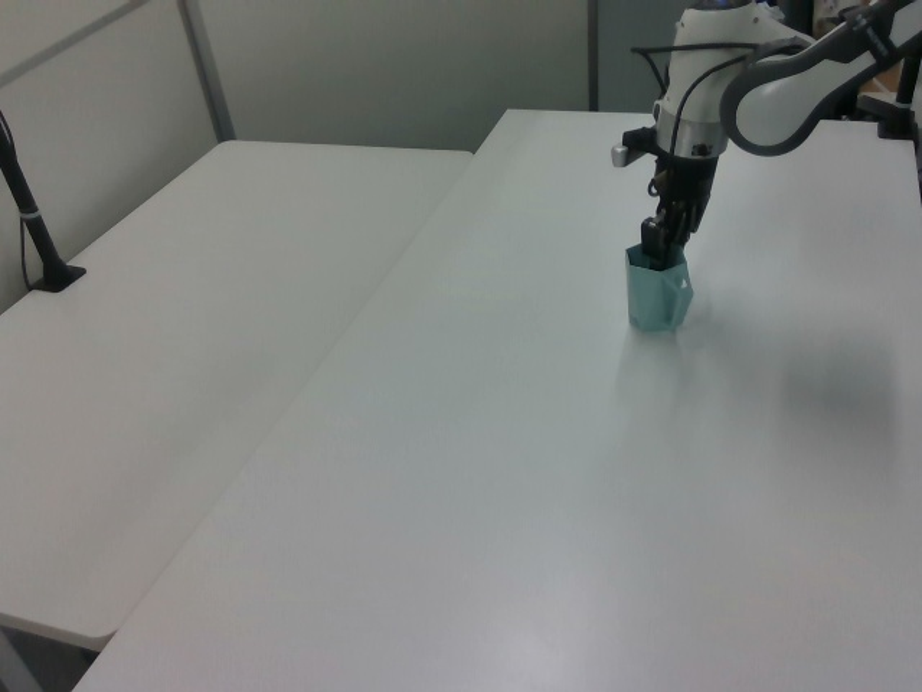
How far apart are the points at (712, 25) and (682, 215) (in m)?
0.248
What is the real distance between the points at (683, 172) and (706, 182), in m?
0.037
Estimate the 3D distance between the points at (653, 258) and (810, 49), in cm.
35.9
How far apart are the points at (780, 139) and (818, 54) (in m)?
0.091
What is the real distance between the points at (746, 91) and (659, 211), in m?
0.230
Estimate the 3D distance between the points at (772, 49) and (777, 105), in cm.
9.5
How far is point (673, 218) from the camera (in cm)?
114.1
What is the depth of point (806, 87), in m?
0.901
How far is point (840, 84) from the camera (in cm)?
89.3
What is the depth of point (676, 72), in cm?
103.1
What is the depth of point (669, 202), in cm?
112.3
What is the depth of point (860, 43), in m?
0.869
